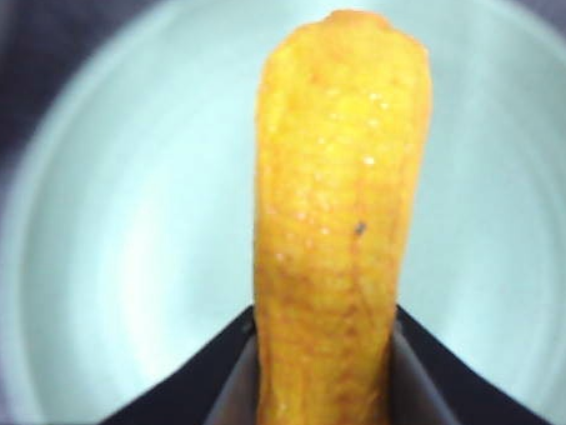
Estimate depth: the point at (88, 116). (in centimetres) 17.9
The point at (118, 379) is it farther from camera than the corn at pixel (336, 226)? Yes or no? Yes.
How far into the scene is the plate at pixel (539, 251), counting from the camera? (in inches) 7.5
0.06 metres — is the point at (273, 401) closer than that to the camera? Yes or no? No.
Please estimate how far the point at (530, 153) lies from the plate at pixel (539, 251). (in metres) 0.035
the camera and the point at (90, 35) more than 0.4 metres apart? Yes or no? No.
